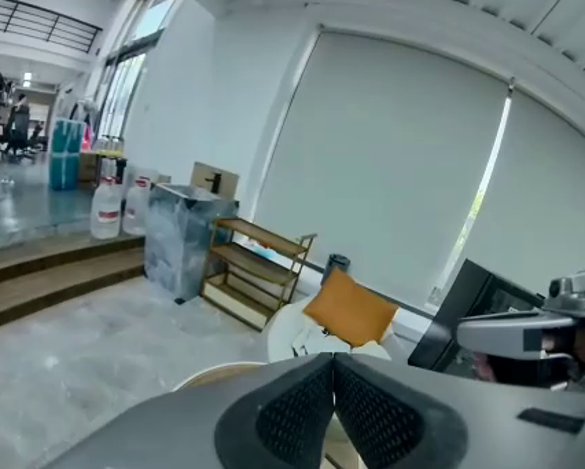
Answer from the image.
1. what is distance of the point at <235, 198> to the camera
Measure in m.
1.79 m.
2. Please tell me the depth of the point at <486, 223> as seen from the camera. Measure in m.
1.19 m.
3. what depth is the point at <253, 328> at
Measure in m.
1.47 m.
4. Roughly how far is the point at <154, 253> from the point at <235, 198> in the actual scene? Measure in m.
0.79 m.
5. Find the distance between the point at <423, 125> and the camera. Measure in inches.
52 in.
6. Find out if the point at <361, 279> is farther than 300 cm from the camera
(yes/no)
No.
